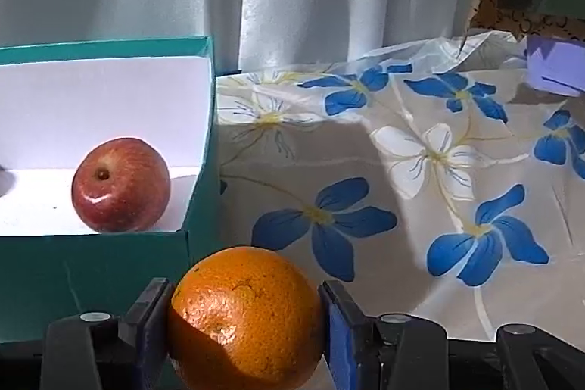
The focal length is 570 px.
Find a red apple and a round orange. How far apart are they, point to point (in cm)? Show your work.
Red apple: at (119, 186), depth ≈ 34.7 cm
Round orange: at (245, 316), depth ≈ 11.2 cm
Offset in the image plane ≈ 7.8 cm
Depth offset = 34.7 − 11.2 = 23.5 cm
Straight-line distance = √(offset in the image plane² + depth offset²) = √(7.8² + 23.5²) = 24.8 cm
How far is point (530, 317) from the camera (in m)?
0.301
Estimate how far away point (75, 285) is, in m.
0.230
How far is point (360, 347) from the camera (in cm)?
9.5
